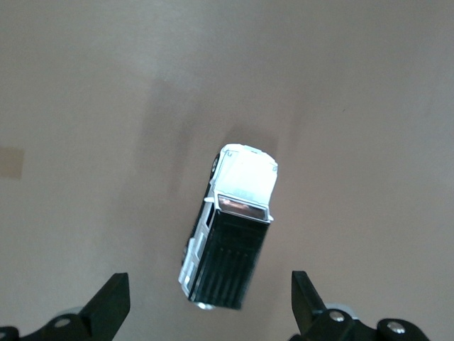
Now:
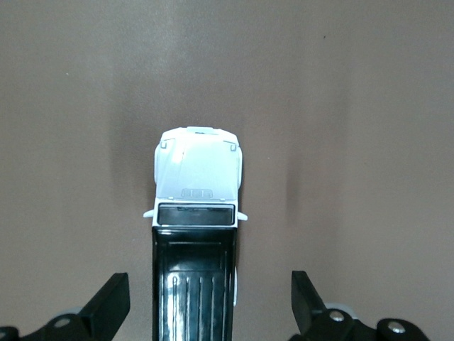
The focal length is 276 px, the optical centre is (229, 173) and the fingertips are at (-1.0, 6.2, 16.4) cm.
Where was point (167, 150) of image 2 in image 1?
[231, 158]
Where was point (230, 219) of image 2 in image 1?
[263, 216]
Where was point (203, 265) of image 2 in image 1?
[242, 244]
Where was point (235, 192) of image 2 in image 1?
[268, 199]
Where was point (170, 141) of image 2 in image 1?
[234, 152]
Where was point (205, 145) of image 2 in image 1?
[256, 162]
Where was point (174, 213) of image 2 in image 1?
[228, 203]
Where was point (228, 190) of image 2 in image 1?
[264, 197]
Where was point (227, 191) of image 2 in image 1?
[263, 197]
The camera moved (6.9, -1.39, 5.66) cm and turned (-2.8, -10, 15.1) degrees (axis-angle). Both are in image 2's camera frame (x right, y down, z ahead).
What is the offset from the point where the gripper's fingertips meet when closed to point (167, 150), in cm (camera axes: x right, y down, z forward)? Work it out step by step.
In image 1: (231, 158)
Lens distortion: small
With the camera's turn undone = (231, 158) rotated by (2.8, 10, -15.1) degrees = (273, 138)
Parallax in x = 273 - 167 = 106 px
Pixels from centre = 273 - 229 = 44 px
Depth = (focal length * move right - pixels from centre * move ahead) / parallax = (276 * 6.9 - 44 * 5.66) / 106 = (1904.4 - 249.04) / 106 = 1655.36 / 106 = 15.6 cm
Right of the camera = (x - centre x) * depth / focal length = (167 - 229) * 15.6 / 276 = -3.5 cm
Down from the camera = (y - centre y) * depth / focal length = (150 - 173) * 15.6 / 276 = -1.3 cm
From the fingertips = (right, down, depth) - fingertips = (-3.5, -1.3, 15.6) - (-1.0, 6.2, 16.4) = (-2.5, -7.5, -0.8) cm
Would the fingertips close on that exact spot? no
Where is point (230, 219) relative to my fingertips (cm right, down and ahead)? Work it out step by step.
In image 1: (263, 216)
Lens distortion: small
With the camera's turn undone = (263, 216) rotated by (2.8, 10, -15.1) degrees = (321, 187)
Parallax in x = 321 - 230 = 91 px
Pixels from centre = 321 - 229 = 92 px
Depth = (focal length * move right - pixels from centre * move ahead) / parallax = (276 * 6.9 - 92 * 5.66) / 91 = (1904.4 - 520.72) / 91 = 1383.68 / 91 = 15.2 cm
Right of the camera = (x - centre x) * depth / focal length = (230 - 229) * 15.2 / 276 = 0.1 cm
Down from the camera = (y - centre y) * depth / focal length = (219 - 173) * 15.2 / 276 = 2.5 cm
From the fingertips = (right, down, depth) - fingertips = (0.1, 2.5, 15.2) - (-1.0, 6.2, 16.4) = (1.1, -3.7, -1.2) cm
Would the fingertips close on that exact spot? no
